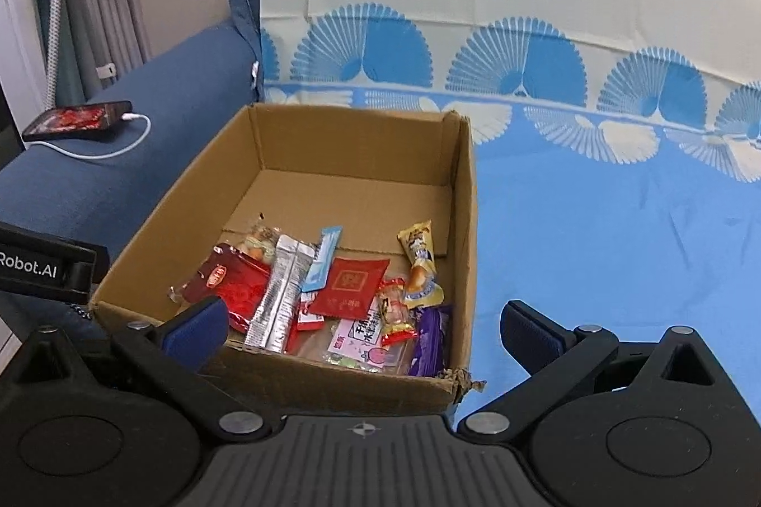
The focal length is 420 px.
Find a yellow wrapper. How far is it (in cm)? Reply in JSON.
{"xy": [420, 261], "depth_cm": 38.7}
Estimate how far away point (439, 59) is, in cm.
72.9
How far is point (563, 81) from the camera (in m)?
0.696
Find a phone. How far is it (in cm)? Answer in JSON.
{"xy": [78, 121], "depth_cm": 42.9}
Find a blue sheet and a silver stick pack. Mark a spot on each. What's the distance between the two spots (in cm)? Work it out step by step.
Blue sheet: at (620, 248), depth ≈ 45.2 cm
Silver stick pack: at (282, 292), depth ≈ 37.5 cm
Difference in the image plane ≈ 39.5 cm
Depth difference = 45.2 - 37.5 = 7.7 cm
Total distance = √(difference in the image plane² + depth difference²) = √(39.5² + 7.7²) = 40.2 cm
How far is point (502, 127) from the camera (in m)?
0.684
